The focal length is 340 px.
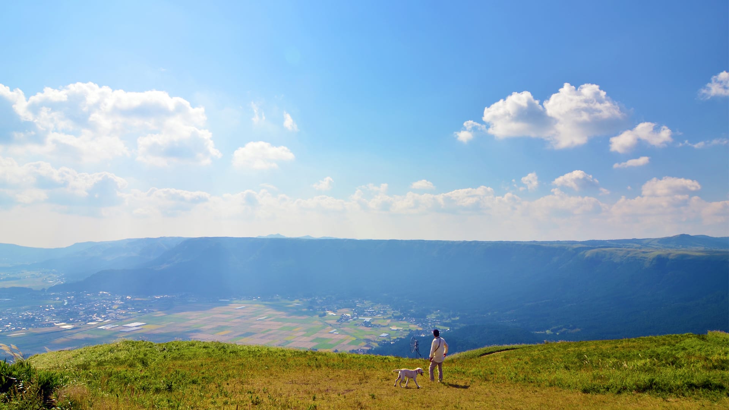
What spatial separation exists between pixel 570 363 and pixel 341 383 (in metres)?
17.2

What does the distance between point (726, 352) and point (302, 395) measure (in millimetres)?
27772

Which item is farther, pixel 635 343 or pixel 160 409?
pixel 635 343

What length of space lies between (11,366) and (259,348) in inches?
963

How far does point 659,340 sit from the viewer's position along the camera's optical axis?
2973 cm

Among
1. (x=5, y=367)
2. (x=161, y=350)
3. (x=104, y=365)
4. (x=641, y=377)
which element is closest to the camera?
(x=5, y=367)

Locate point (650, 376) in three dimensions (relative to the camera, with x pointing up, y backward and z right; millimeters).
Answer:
(-9716, -19344, 16250)

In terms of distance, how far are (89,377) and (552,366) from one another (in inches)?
1219

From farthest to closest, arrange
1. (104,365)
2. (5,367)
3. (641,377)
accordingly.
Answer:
(104,365)
(641,377)
(5,367)

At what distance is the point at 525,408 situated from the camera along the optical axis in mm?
16016

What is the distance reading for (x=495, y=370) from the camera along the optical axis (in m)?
25.0

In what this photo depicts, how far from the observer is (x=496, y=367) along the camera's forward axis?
26.0m

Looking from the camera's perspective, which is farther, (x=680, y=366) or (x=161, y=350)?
(x=161, y=350)

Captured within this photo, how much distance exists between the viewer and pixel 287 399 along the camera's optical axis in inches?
683

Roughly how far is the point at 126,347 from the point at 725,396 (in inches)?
1769

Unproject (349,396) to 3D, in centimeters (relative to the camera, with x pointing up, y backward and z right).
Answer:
(-1022, -1814, -78)

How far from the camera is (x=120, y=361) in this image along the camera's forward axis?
90.4 ft

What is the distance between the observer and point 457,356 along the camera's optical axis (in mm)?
39531

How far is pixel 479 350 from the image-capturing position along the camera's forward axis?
39.8 meters

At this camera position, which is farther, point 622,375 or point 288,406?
point 622,375

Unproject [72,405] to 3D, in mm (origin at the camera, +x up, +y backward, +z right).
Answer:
(-8631, -14648, -12567)

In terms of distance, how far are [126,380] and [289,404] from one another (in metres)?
11.7

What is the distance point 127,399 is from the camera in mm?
16688
